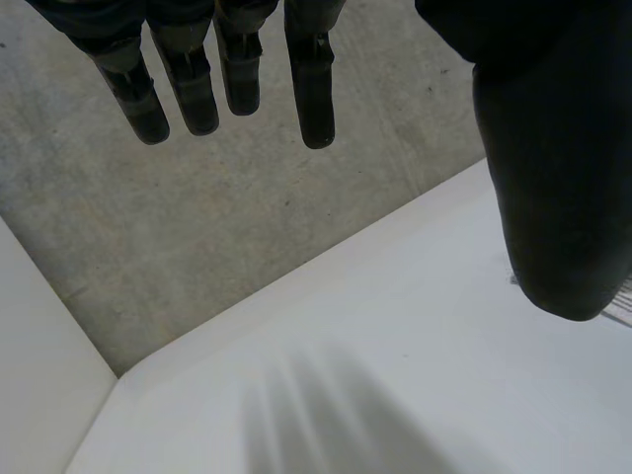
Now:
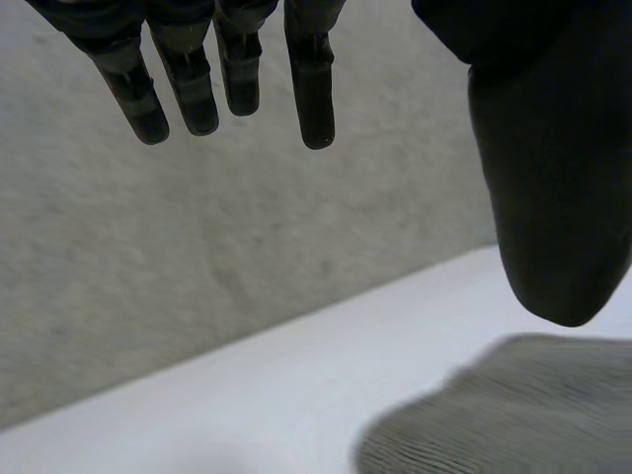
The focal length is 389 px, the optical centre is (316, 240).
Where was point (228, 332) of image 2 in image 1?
[419, 183]
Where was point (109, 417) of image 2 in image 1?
[352, 255]
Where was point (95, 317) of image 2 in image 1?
[310, 186]
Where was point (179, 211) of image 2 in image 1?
[354, 77]
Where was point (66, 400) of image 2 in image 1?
[306, 256]
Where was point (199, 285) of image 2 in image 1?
[386, 144]
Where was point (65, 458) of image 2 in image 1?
[340, 280]
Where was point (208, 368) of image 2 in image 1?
[417, 210]
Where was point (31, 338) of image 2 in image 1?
[269, 210]
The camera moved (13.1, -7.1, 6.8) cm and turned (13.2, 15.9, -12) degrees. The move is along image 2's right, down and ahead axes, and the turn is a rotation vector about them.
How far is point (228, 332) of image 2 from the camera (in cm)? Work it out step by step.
In image 1: (419, 183)
Lens distortion: small
Corrected for the turn = (419, 183) rotated by (-13.2, -15.9, 12) degrees = (309, 284)
Parallax in x = 309 − 228 = 81 px
Pixels from centre = 309 − 316 = -7 px
Depth = (focal length × move right − pixels from centre × move ahead) / parallax = (389 × 13.1 − (-7) × 6.8) / 81 = (5095.9 − (-47.6)) / 81 = 5143.5 / 81 = 63.5 cm
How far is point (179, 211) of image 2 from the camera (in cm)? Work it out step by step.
In image 1: (354, 77)
Lens distortion: small
Corrected for the turn = (354, 77) rotated by (-13.2, -15.9, 12) degrees = (269, 174)
Parallax in x = 269 − 179 = 90 px
Pixels from centre = 269 − 316 = -47 px
Depth = (focal length × move right − pixels from centre × move ahead) / parallax = (389 × 13.1 − (-47) × 6.8) / 90 = (5095.9 − (-319.6)) / 90 = 5415.5 / 90 = 60.2 cm
